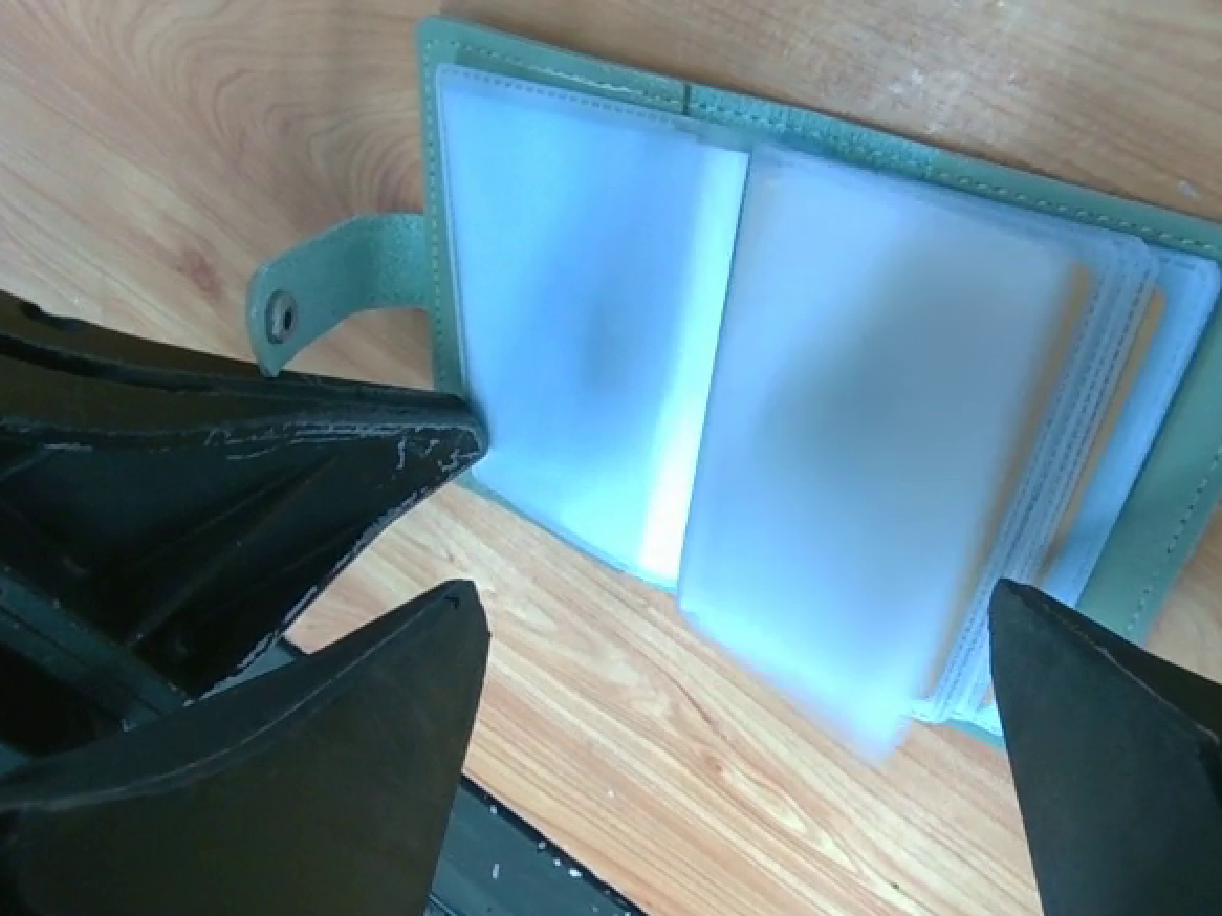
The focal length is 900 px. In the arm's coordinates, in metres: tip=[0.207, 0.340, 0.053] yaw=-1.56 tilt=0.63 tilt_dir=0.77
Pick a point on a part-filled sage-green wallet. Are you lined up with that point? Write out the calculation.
Part-filled sage-green wallet: at (864, 372)
Spot straight below the gripper: (767, 540)
Offset right in the image ~ 0.018 m
Offset up in the image ~ 0.036 m
Image right, in the arm's axes = (cos(yaw), sin(yaw)) = (cos(-1.56), sin(-1.56)) = (0.011, -1.000)
Image up, in the arm's axes = (-sin(yaw), cos(yaw)) = (1.000, 0.011)
Move = offset right * image right + offset up * image up = 0.018 * (0.011, -1.000) + 0.036 * (1.000, 0.011) = (0.036, -0.018) m
Target = tip + move = (0.207, 0.340) + (0.036, -0.018) = (0.243, 0.322) m
Distance to move = sqrt(0.036**2 + (-0.018)**2) = 0.040 m
Lined up (within 0.02 m)? 0.040 >= 0.02, so no
